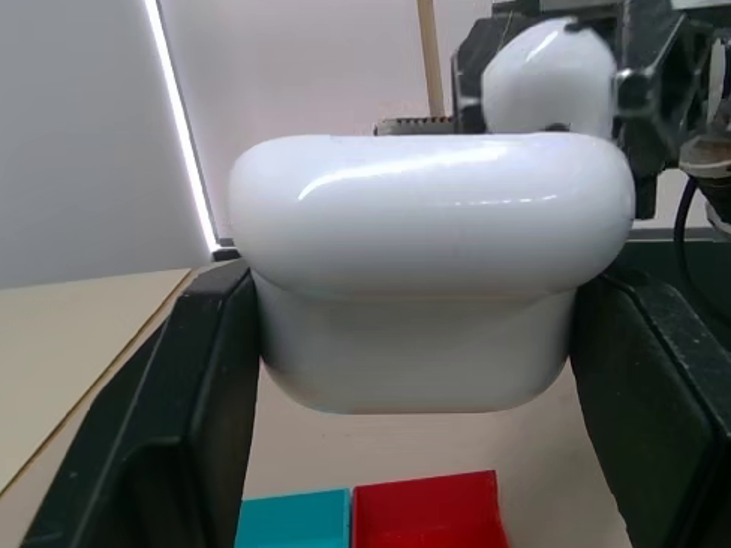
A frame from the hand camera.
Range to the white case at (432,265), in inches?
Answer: about 2.8 in
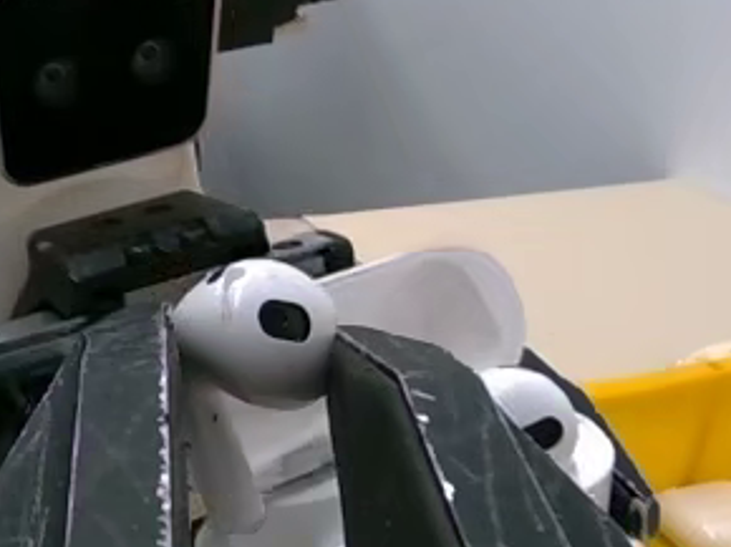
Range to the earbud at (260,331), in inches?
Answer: about 3.9 in
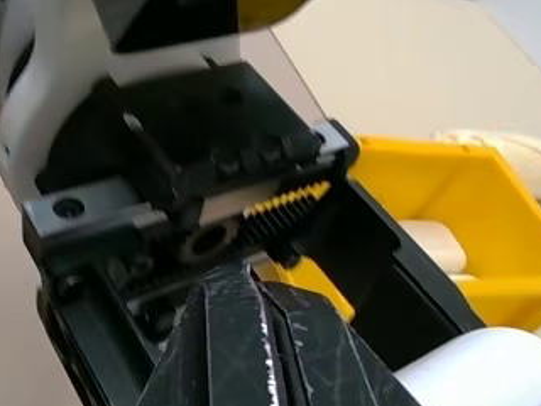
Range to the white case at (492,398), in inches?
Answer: about 4.0 in
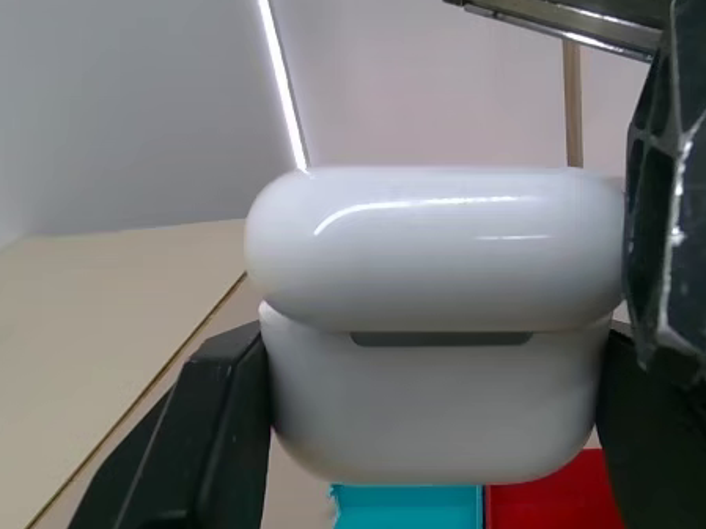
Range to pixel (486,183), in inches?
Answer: about 2.8 in
